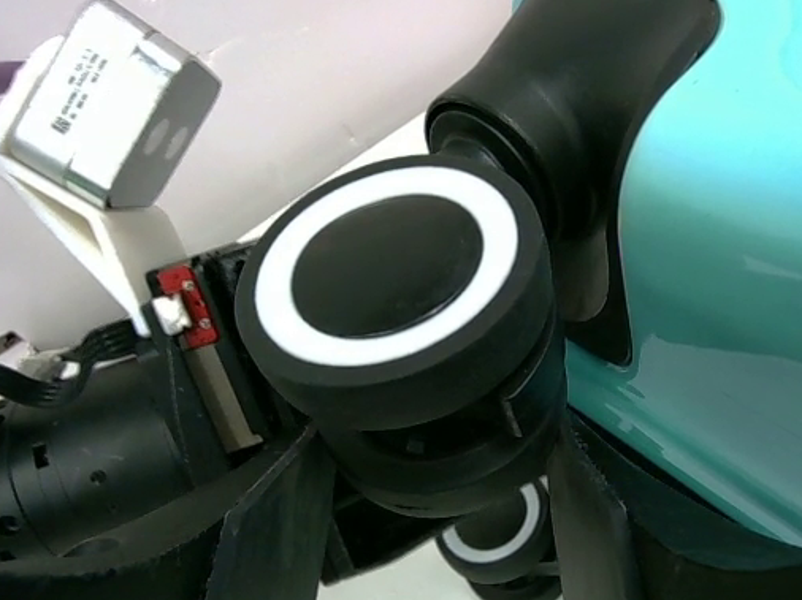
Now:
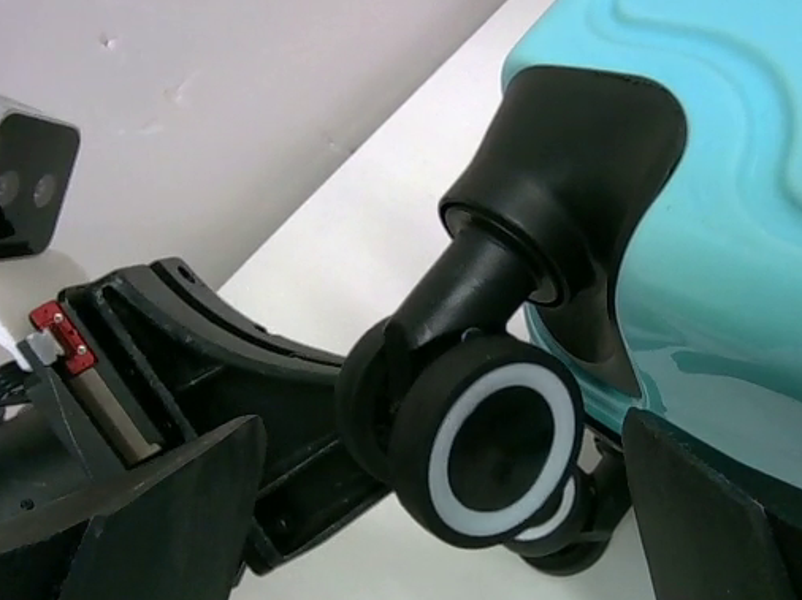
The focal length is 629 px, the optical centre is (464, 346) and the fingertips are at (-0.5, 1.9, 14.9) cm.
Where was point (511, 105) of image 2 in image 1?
[524, 12]
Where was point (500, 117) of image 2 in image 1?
[511, 24]
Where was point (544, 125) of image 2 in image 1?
[554, 27]
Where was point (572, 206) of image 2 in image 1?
[577, 115]
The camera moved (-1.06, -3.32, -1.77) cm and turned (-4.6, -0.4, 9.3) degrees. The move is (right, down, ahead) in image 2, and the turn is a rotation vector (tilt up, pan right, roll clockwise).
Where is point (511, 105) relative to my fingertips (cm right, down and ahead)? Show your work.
Same point in image 1: (524, 12)
Lens distortion: small
With the camera's turn undone = (524, 12) rotated by (4.6, 0.4, -9.3) degrees = (470, -62)
Parallax in y = -62 - 105 = -167 px
Pixels from centre = -62 - 346 = -408 px
Depth = (focal length * move down - pixels from centre * move ahead) / parallax = (629 * (-3.32) - (-408) * (-1.77)) / (-167) = (-2088.28 - 722.16) / (-167) = -2810.44 / (-167) = 16.8 cm
Right of the camera = (x - centre x) * depth / focal length = (511 - 464) * 16.8 / 629 = 1.3 cm
Down from the camera = (y - centre y) * depth / focal length = (105 - 346) * 16.8 / 629 = -6.4 cm
From the fingertips = (right, down, depth) - fingertips = (1.3, -6.4, 16.8) - (-0.5, 1.9, 14.9) = (1.8, -8.3, 1.9) cm
Would closing now pinch that exact spot? no
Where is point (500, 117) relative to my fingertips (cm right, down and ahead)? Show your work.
Same point in image 1: (511, 24)
Lens distortion: small
With the camera's turn undone = (511, 24) rotated by (4.6, 0.4, -9.3) degrees = (458, -46)
Parallax in y = -46 - 117 = -163 px
Pixels from centre = -46 - 346 = -392 px
Depth = (focal length * move down - pixels from centre * move ahead) / parallax = (629 * (-3.32) - (-392) * (-1.77)) / (-163) = (-2088.28 - 693.84) / (-163) = -2782.12 / (-163) = 17.1 cm
Right of the camera = (x - centre x) * depth / focal length = (500 - 464) * 17.1 / 629 = 1.0 cm
Down from the camera = (y - centre y) * depth / focal length = (117 - 346) * 17.1 / 629 = -6.2 cm
From the fingertips = (right, down, depth) - fingertips = (1.0, -6.2, 17.1) - (-0.5, 1.9, 14.9) = (1.5, -8.1, 2.2) cm
Would closing now pinch that exact spot? no
